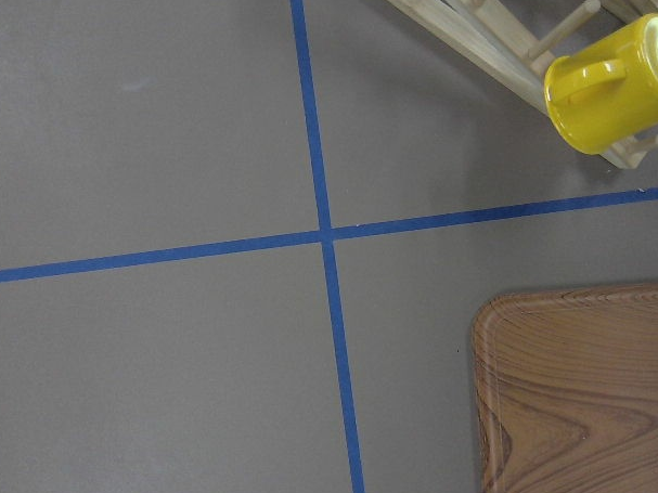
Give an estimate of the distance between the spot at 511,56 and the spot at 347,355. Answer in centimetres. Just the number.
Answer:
26.4
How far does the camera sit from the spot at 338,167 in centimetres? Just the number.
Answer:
41.6
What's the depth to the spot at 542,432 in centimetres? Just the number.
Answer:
40.6
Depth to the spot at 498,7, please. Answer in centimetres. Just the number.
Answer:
35.3
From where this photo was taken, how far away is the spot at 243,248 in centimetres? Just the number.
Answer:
41.8
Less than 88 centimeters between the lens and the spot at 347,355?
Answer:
Yes.
